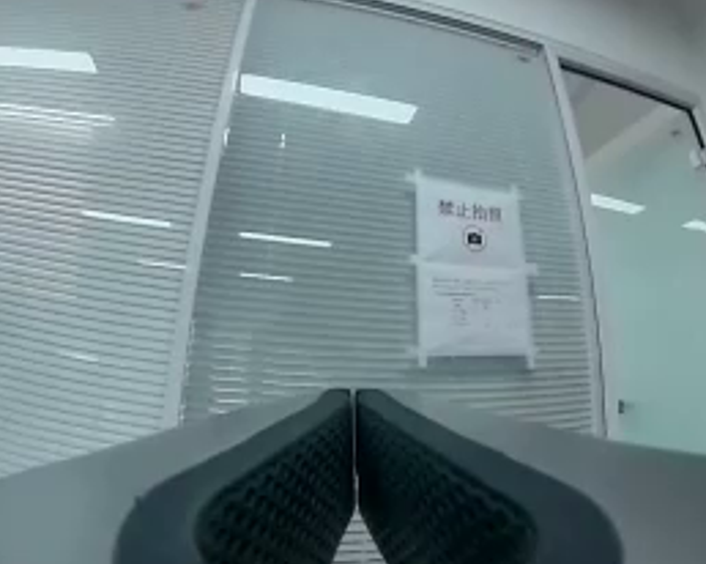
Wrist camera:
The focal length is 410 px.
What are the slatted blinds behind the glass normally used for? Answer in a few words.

Blocking light and giving privacy

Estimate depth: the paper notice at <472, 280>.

102.9 cm.

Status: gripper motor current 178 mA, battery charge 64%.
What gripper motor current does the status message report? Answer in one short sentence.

The gripper motor current is 178 mA.

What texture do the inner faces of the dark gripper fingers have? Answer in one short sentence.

They have a bumpy, grid-like texture.

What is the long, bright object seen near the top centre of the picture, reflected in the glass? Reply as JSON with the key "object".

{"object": "ceiling light"}

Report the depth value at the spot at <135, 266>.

85.3 cm.

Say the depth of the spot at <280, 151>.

98.2 cm.

